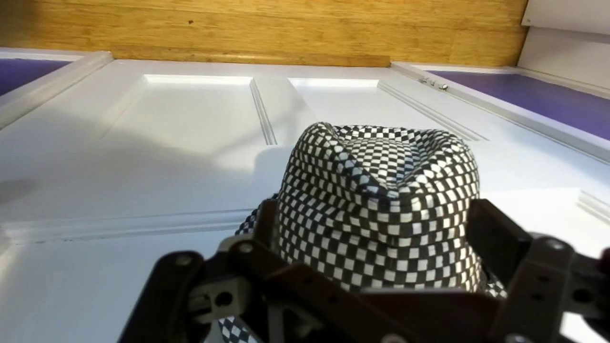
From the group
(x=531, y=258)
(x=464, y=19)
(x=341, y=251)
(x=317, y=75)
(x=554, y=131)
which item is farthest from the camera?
(x=464, y=19)

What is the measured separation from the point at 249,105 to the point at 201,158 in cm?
32.9

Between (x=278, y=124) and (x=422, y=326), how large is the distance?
1.890 feet

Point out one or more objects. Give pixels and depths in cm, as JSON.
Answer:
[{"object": "hat", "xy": [381, 228], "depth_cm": 19.8}, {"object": "white door", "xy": [181, 172], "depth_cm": 46.4}]

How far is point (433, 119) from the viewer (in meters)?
0.765

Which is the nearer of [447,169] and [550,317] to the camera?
[550,317]

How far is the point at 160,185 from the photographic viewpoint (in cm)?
42.6

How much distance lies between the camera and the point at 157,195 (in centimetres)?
40.4

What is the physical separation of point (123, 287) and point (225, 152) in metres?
0.280

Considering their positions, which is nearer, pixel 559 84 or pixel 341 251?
pixel 341 251

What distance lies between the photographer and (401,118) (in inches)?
30.42

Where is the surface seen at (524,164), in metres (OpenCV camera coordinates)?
(0.337, -0.014, 0.545)

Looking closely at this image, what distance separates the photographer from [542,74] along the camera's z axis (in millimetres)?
1317

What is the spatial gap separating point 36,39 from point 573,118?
1496 mm

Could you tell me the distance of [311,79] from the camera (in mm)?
1068

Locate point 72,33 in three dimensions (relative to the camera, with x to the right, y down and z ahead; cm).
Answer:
(-71.8, -42.9, 106.7)

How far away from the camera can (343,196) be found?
214 millimetres

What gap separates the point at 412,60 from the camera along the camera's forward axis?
1.378 meters
